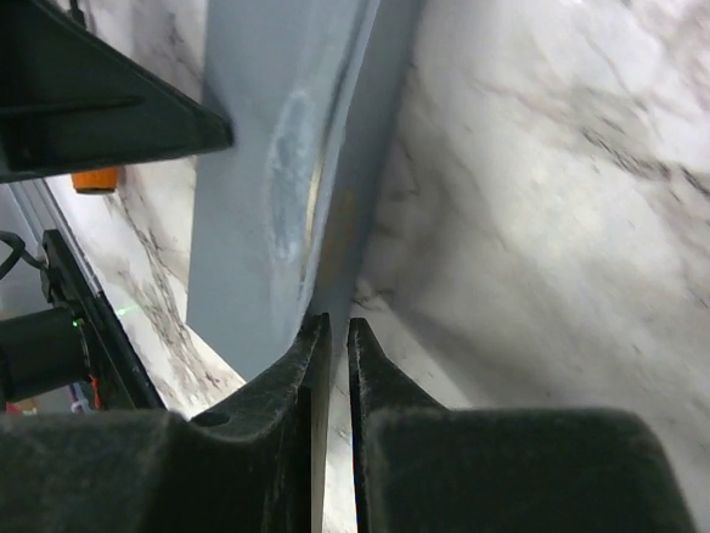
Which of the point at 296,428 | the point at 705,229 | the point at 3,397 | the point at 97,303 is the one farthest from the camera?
the point at 97,303

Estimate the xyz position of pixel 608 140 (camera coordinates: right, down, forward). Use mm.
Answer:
(59, -29, 109)

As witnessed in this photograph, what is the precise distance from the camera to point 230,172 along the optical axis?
21.3 centimetres

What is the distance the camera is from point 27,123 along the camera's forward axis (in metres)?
0.174

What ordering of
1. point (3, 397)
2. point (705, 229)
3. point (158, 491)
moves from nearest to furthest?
point (158, 491)
point (705, 229)
point (3, 397)

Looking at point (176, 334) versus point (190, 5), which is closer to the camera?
point (190, 5)

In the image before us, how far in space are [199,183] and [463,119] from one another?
0.146 metres

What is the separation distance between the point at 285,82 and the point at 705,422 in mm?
165

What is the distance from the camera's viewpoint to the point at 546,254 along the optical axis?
0.124 m

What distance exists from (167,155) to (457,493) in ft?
0.634

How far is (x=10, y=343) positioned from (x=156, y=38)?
0.807ft

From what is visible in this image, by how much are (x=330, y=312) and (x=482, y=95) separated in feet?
0.275

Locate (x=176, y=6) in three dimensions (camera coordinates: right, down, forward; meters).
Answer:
(-0.082, -0.120, 0.219)

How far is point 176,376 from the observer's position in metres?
0.300

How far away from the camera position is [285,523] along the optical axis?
6.2cm

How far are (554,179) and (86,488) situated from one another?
117 millimetres

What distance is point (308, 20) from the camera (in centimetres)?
16.4

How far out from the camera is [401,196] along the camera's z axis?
15.2cm

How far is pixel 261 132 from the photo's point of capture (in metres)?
0.192

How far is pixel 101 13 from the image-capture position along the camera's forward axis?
0.896 ft

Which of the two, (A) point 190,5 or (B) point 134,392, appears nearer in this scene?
(A) point 190,5

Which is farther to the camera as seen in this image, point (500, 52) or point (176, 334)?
point (176, 334)

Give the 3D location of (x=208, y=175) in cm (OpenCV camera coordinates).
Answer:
(-7.0, -4.3, 22.6)
